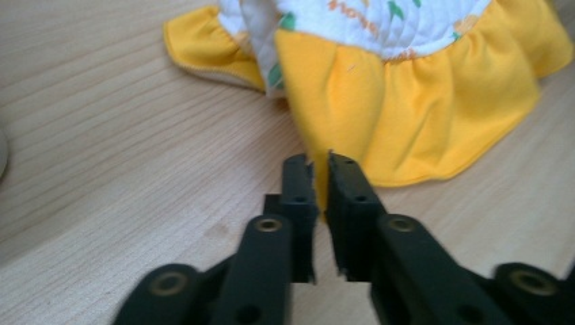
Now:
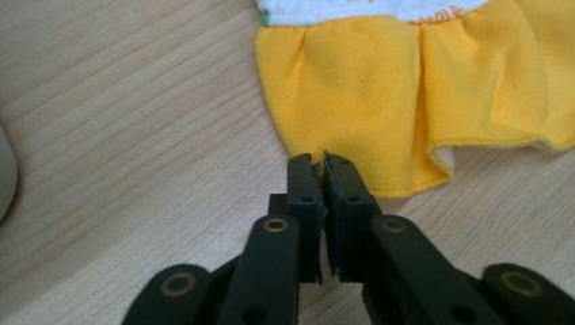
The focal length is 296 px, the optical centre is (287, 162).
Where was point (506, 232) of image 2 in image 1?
[391, 205]
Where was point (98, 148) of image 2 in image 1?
[82, 135]
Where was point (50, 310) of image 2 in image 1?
[39, 263]
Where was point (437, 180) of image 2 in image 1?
hidden
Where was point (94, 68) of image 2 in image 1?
[78, 69]
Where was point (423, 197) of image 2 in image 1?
hidden
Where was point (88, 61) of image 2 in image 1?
[73, 63]
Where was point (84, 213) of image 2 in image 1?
[70, 186]
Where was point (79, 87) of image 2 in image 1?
[64, 83]
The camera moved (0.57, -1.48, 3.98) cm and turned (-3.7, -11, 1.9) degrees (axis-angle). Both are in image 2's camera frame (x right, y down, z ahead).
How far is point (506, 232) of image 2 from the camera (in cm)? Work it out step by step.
In image 1: (391, 205)
Lens distortion: small
Without the rotation = (391, 205) rotated by (3.7, 11, -1.9) degrees = (461, 184)
Shift in y = 184 - 232 = -48 px
Pixels from centre = 184 - 162 = 22 px
Depth = (focal length * move down - pixels from centre * move ahead) / shift = (296 * (-1.48) - 22 * 3.98) / (-48) = (-438.08 - 87.56) / (-48) = -525.64 / (-48) = 11.0 cm
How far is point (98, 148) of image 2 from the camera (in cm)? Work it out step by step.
In image 1: (82, 135)
Lens distortion: small
Without the rotation = (82, 135) rotated by (3.7, 11, -1.9) degrees = (155, 125)
Shift in x = 155 - 98 = 57 px
Pixels from centre = 155 - 287 = -132 px
Depth = (focal length * move right - pixels from centre * move ahead) / shift = (296 * 0.57 - (-132) * 3.98) / 57 = (168.72 - (-525.36)) / 57 = 694.08 / 57 = 12.2 cm
